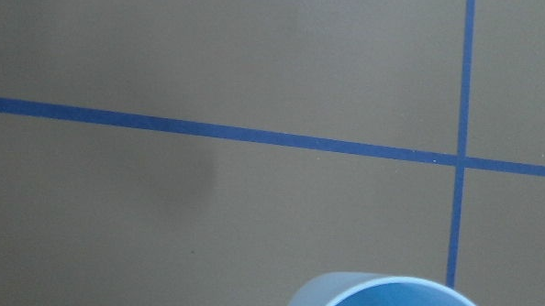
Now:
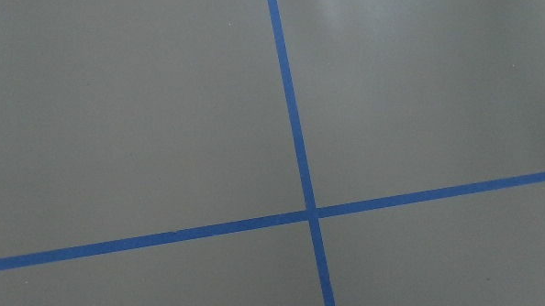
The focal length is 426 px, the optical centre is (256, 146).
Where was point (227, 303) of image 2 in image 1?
out of view
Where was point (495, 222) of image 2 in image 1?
[238, 184]
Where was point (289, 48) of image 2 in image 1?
out of view
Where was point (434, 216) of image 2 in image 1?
[151, 153]
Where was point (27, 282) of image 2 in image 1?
out of view
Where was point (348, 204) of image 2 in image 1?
[21, 101]
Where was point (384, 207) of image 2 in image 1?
[79, 121]
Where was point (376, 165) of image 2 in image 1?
[88, 59]
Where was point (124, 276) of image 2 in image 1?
out of view
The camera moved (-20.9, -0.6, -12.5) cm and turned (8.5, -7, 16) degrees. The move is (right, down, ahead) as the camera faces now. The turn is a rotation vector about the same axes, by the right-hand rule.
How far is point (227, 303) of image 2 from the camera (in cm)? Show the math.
Same point in image 1: out of view, so can't triangulate
Estimated depth ≈ 38.9 cm
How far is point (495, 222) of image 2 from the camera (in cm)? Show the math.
Same point in image 1: (238, 184)
Lens distortion: small
Corrected for the turn = (238, 184) rotated by (-8.5, 7, -16) degrees = (310, 245)
Shift in x = 310 - 495 = -185 px
Pixels from centre = 310 - 256 = 54 px
Depth = (focal length * move right - pixels from centre * move ahead) / shift = (426 * (-20.9) - 54 * (-12.5)) / (-185) = (-8903.4 - (-675)) / (-185) = -8228.4 / (-185) = 44.5 cm
